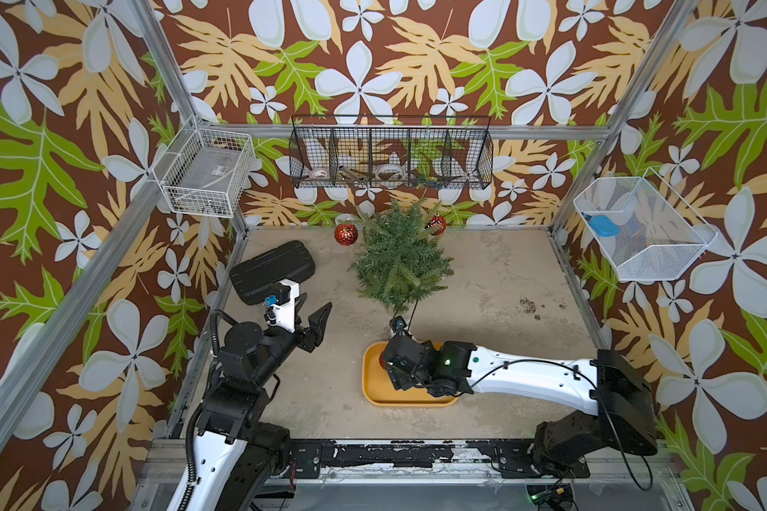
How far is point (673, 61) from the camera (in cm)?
77.4
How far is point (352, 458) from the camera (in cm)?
76.6
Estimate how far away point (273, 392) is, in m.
0.86
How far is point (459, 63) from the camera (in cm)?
82.2
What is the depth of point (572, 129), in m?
0.96
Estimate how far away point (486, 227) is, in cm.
127.2
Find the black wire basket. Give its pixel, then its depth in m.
(333, 150), 0.981 m
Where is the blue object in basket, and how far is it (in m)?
(604, 226), 0.870 m
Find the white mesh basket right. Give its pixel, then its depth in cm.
(658, 238), 79.5 cm
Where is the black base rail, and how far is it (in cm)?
(326, 457), 76.5 cm
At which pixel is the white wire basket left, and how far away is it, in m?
(203, 173), 0.872 m
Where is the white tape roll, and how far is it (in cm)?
(389, 171), 100.2 cm
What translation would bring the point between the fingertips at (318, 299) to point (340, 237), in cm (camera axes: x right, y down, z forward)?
3.7, -13.5, 7.1
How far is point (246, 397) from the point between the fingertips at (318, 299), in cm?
23.5
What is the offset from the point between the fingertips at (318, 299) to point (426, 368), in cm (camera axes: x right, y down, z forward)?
21.4, 11.5, -9.6
